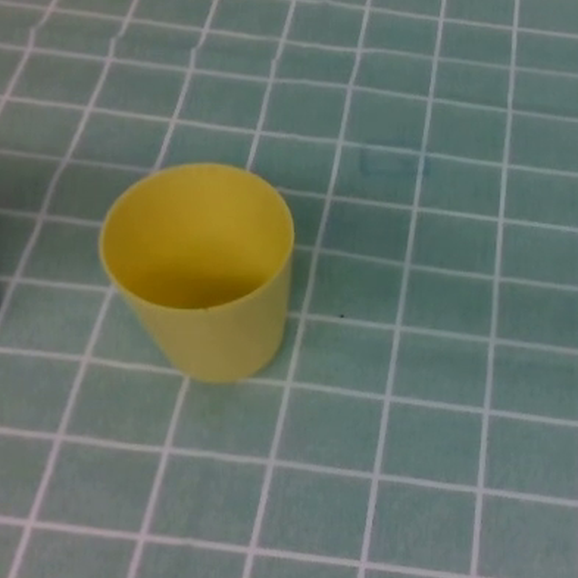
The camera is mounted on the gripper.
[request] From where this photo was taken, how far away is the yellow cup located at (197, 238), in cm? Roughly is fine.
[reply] 42 centimeters.
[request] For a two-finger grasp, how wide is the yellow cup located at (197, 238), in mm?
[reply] 76 millimeters.
